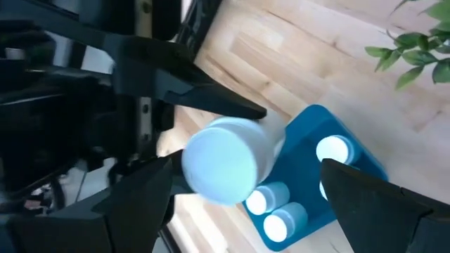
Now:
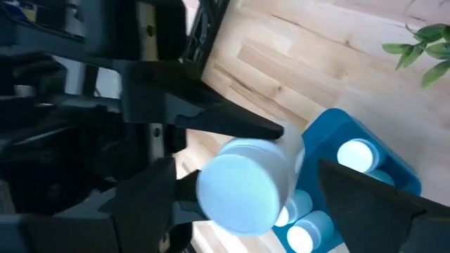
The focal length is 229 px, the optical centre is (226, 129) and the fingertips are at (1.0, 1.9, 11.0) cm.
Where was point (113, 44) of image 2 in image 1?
[109, 16]
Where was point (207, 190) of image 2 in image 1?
[192, 160]
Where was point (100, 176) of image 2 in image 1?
[89, 145]
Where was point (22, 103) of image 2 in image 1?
[12, 66]
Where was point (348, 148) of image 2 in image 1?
[327, 143]
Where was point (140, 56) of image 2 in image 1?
[135, 32]
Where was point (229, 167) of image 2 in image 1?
[215, 139]
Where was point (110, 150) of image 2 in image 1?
[100, 120]
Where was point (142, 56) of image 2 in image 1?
[136, 32]
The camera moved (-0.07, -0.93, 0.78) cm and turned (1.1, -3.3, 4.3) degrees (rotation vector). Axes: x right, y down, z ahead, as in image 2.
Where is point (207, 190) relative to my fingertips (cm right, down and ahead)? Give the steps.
Same point in image 1: (192, 160)
Lens distortion: small
Without the rotation = (192, 160) rotated by (-1.1, 3.3, -4.3) degrees = (208, 166)
Shift in y = 166 - 190 = -24 px
Pixels from centre = 166 - 129 = 37 px
Depth = (focal length * move down - pixels from centre * move ahead) / shift = (229 * (-0.93) - 37 * 0.78) / (-24) = (-212.97 - 28.86) / (-24) = -241.83 / (-24) = 10.1 cm
Right of the camera = (x - centre x) * depth / focal length = (207 - 226) * 10.1 / 229 = -0.8 cm
Down from the camera = (y - centre y) * depth / focal length = (190 - 129) * 10.1 / 229 = 2.7 cm
Offset = (right, down, depth) - fingertips = (-0.8, 2.7, 10.1) - (1.0, 1.9, 11.0) = (-1.8, 0.8, -0.9) cm
Between the fingers? yes
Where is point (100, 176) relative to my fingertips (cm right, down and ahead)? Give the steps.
Same point in image 1: (89, 145)
Lens distortion: small
Without the rotation = (89, 145) rotated by (-1.1, 3.3, -4.3) degrees = (108, 158)
Shift in y = 158 - 176 = -18 px
Pixels from centre = 158 - 129 = 29 px
Depth = (focal length * move down - pixels from centre * move ahead) / shift = (229 * (-0.93) - 29 * 0.78) / (-18) = (-212.97 - 22.62) / (-18) = -235.59 / (-18) = 13.1 cm
Right of the camera = (x - centre x) * depth / focal length = (100 - 226) * 13.1 / 229 = -7.2 cm
Down from the camera = (y - centre y) * depth / focal length = (176 - 129) * 13.1 / 229 = 2.7 cm
Offset = (right, down, depth) - fingertips = (-7.2, 2.7, 13.1) - (1.0, 1.9, 11.0) = (-8.2, 0.8, 2.1) cm
Between the fingers? no
